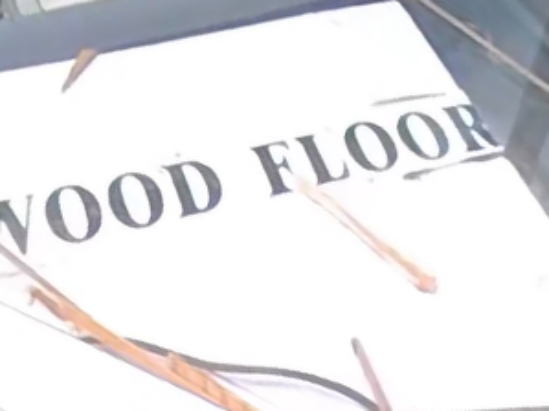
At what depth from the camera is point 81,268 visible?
0.95 metres

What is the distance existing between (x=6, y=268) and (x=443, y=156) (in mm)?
464

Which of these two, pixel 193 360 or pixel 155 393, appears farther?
pixel 193 360

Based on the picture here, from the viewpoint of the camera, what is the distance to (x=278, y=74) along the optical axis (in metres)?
1.14

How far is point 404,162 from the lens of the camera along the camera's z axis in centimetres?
108.4

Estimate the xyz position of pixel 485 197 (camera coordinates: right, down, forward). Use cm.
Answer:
(21.2, -0.8, 104.5)

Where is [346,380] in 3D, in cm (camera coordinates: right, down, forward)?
(6.1, 15.1, 88.9)

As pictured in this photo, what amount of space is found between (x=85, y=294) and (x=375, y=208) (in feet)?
0.99

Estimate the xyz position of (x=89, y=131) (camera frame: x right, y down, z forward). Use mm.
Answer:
(-191, -76, 1052)

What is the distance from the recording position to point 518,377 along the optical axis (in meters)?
0.91

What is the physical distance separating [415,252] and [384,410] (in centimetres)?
17.8

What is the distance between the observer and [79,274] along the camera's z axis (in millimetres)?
948

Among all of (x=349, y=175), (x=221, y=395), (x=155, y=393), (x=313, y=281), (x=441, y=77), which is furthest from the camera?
(x=441, y=77)

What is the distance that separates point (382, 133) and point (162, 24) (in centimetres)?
39.4

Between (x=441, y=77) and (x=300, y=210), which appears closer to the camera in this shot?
(x=300, y=210)

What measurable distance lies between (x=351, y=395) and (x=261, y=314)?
0.11m

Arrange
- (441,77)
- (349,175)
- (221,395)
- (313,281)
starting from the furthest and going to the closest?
(441,77) > (349,175) > (313,281) > (221,395)

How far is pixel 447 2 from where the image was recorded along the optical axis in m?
1.30

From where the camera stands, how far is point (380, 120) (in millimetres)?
1119

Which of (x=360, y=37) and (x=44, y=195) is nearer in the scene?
(x=44, y=195)

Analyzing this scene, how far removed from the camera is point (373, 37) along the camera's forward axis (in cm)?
121.4

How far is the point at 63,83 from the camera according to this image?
43.40 inches

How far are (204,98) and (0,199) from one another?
9.60 inches
